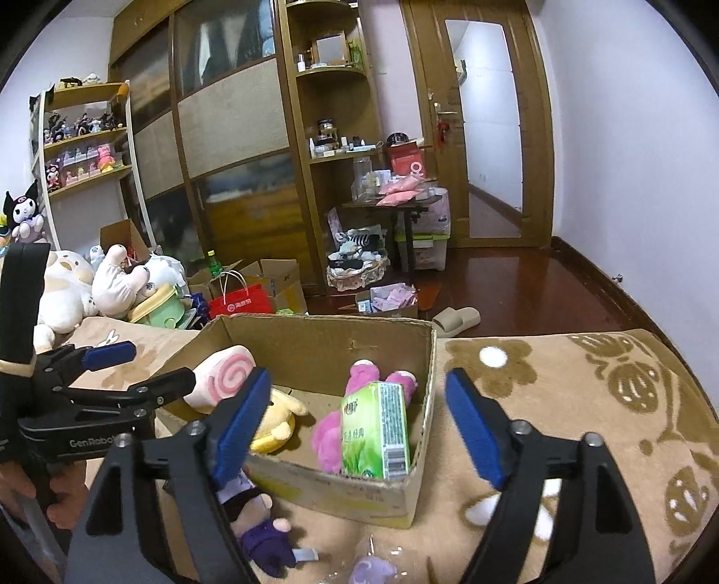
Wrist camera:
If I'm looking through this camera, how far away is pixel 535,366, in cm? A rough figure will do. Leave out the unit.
28

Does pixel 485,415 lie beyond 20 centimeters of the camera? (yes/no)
no

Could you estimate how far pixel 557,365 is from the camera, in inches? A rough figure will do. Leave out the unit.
11

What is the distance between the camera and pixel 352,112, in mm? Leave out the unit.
1187

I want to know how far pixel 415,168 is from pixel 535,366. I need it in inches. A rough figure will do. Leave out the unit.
56

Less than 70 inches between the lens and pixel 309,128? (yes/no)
yes

